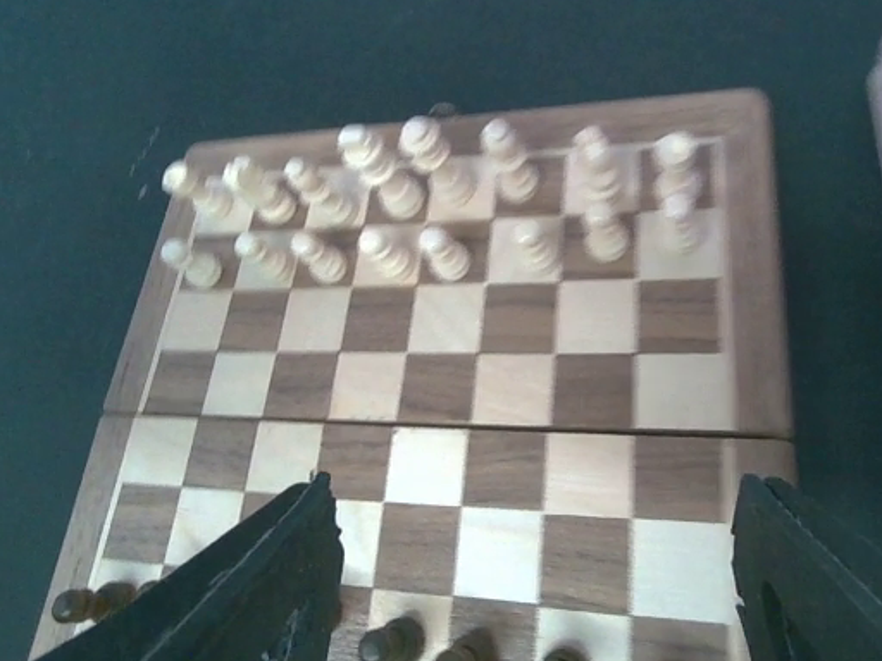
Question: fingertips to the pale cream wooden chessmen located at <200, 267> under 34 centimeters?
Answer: Yes

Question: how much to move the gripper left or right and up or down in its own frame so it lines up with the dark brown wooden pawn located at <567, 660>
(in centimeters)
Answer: Right 1.2 centimeters, down 13.2 centimeters

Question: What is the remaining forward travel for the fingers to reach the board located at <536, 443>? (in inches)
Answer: 4.9 inches

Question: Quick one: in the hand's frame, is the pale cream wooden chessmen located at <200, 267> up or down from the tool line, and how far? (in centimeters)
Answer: Down 5.5 centimeters

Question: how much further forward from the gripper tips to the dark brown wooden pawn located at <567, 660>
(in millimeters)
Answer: 69 millimeters

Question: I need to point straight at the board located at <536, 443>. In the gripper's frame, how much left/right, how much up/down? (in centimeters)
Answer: Right 0.2 centimeters, down 8.8 centimeters

